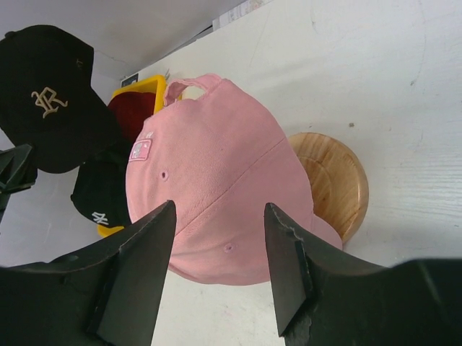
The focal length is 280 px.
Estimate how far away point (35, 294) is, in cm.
4.8
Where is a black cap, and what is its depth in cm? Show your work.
Pixel: (52, 111)
Edges: (26, 28), (74, 168)
Size in the image = √((74 − 26)² + (168 − 28)²) = 148 px
Real size ≈ 22.6 cm
Depth = focal length × real size / size in the image = 280 × 22.6 / 148 = 42.8 cm
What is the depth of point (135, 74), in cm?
79.1
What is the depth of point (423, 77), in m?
0.289
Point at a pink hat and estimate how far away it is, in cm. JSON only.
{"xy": [214, 153], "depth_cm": 18.8}
